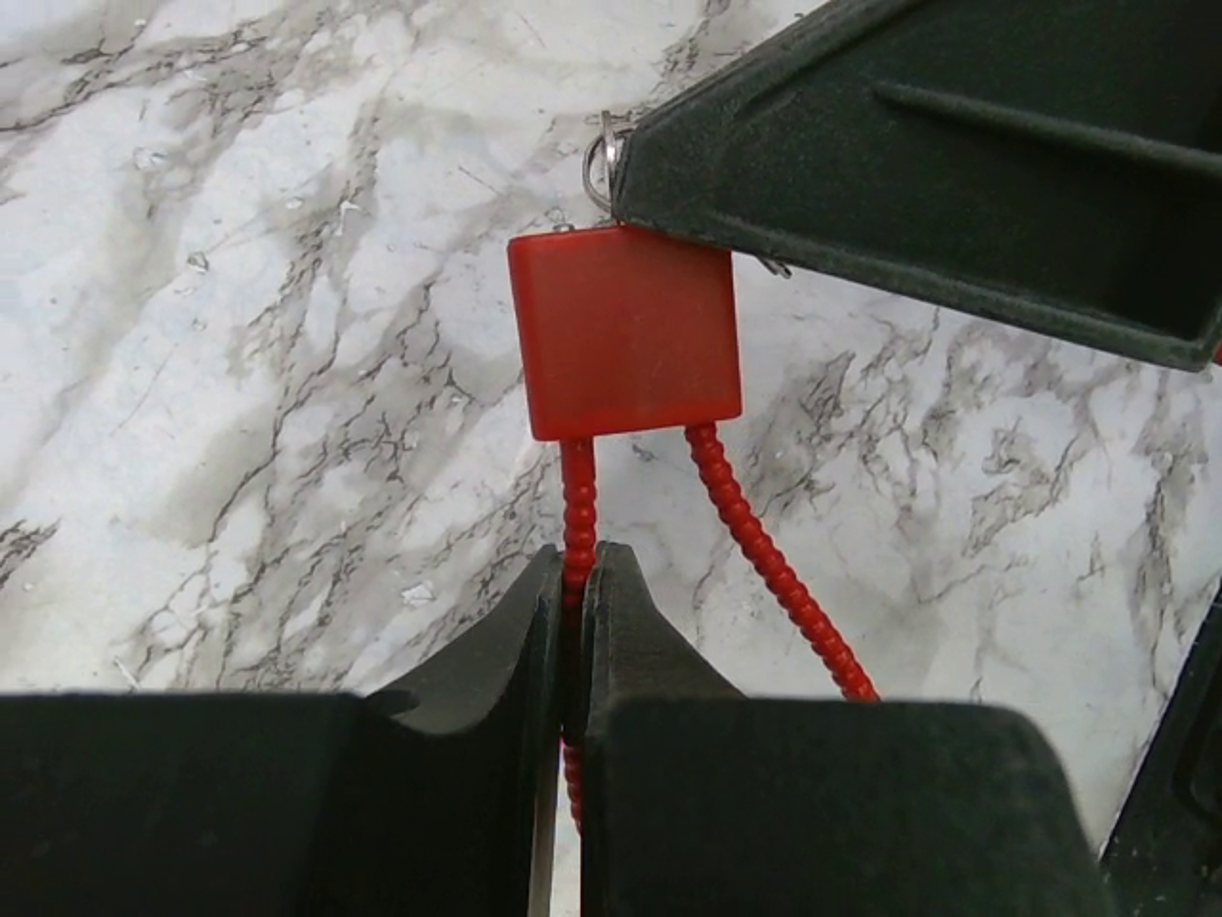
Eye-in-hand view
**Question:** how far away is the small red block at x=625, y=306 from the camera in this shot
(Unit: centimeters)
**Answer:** 10.8 centimeters

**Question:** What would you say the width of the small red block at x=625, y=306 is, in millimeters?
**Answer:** 32 millimeters

